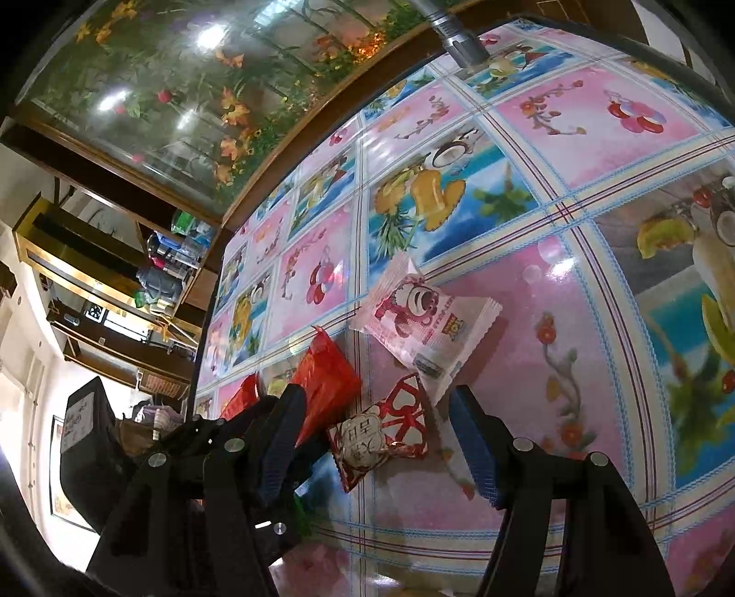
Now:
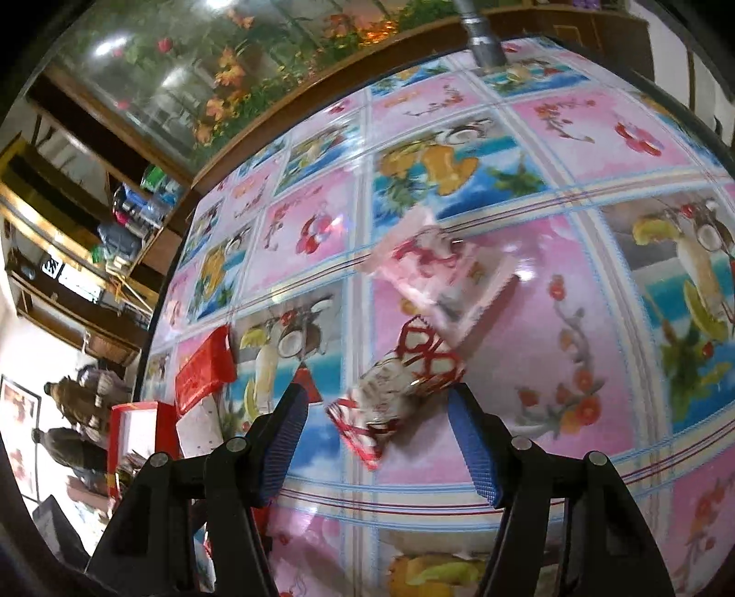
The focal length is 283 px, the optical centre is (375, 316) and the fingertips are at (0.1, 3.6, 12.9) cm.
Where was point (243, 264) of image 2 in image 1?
[265, 313]
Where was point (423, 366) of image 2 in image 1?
[398, 433]
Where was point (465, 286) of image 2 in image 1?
[441, 343]
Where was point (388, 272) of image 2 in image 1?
[372, 330]
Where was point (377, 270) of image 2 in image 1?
[364, 328]
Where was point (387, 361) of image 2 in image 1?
[371, 414]
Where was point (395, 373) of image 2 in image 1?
[374, 430]
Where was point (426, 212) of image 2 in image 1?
[408, 258]
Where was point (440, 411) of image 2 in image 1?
[424, 468]
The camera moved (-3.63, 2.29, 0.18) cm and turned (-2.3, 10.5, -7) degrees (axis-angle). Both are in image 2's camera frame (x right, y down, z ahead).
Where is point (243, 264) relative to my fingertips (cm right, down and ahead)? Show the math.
Same point in image 1: (265, 313)
Lens distortion: too large to triangulate
Estimated depth ≈ 28.5 cm
Right of the camera ≈ -14.6 cm
Down from the camera ≈ -5.7 cm
From the fingertips = (right, down, depth) - fingertips = (-14.6, -5.7, 28.5) - (0.1, 3.6, 12.9) = (-14.7, -9.3, 15.6) cm
Would closing now pinch that exact spot? no
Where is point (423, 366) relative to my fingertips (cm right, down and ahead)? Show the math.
Same point in image 1: (398, 433)
Lens distortion: small
With the camera's turn undone = (398, 433) rotated by (2.3, -10.5, 7) degrees = (332, 419)
Shift in x = 332 - 423 = -91 px
Pixels from centre = 332 - 375 = -43 px
Depth = (focal length · move right - pixels from centre · move ahead) / shift = (283 · (-3.63) - (-43) · 0.18) / (-91) = (-1027.29 - (-7.74)) / (-91) = -1019.55 / (-91) = 11.2 cm
Right of the camera = (x - centre x) · depth / focal length = (423 - 375) · 11.2 / 283 = 1.9 cm
Down from the camera = (y - centre y) · depth / focal length = (366 - 316) · 11.2 / 283 = 2.0 cm
From the fingertips = (right, down, depth) - fingertips = (1.9, 2.0, 11.2) - (0.1, 3.6, 12.9) = (1.8, -1.6, -1.7) cm
Would closing now pinch that exact spot? no
